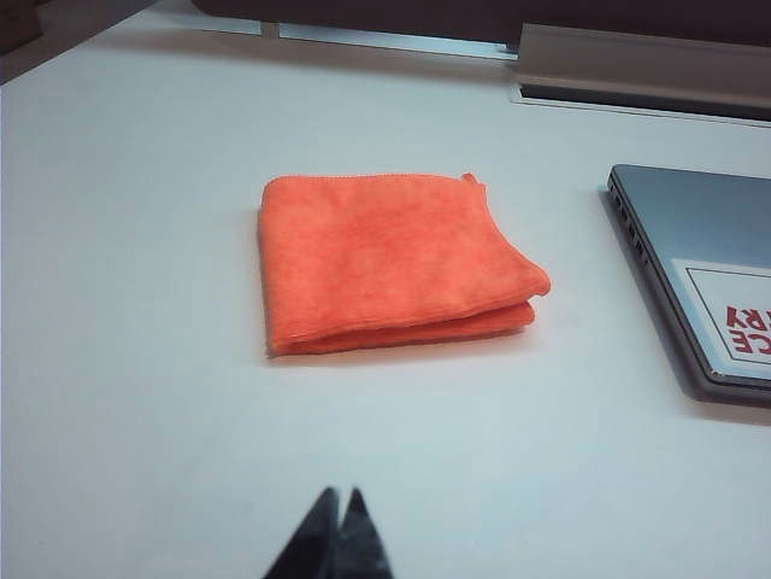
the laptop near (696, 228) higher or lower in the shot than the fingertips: higher
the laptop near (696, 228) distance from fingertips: 0.353 meters
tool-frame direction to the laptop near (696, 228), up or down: down
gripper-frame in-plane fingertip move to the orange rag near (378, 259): 0.003 meters left, then 0.058 meters down
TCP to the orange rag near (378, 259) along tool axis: 0.220 meters
